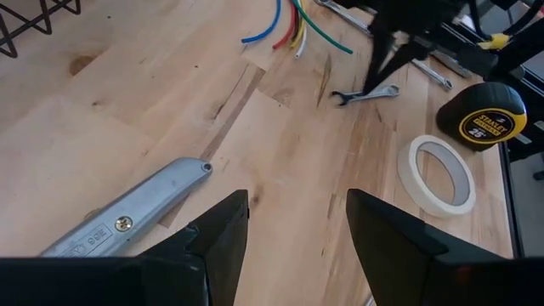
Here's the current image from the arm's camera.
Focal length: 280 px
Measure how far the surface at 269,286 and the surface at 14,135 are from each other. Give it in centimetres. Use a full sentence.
Taking depth into account, the surface at 269,286 and the surface at 14,135 are 21.1 cm apart.
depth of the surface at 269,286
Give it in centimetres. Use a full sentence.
From where the picture was taken, the surface at 269,286 is about 20.9 cm away.
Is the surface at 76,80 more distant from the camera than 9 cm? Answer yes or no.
Yes.
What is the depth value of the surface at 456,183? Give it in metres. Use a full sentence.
Seen from the camera, the surface at 456,183 lies at a depth of 0.340 m.
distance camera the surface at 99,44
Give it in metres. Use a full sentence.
The estimated depth of the surface at 99,44 from the camera is 0.246 m.
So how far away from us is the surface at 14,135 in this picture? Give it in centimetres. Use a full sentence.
Looking through the camera, the surface at 14,135 is about 19.0 cm away.
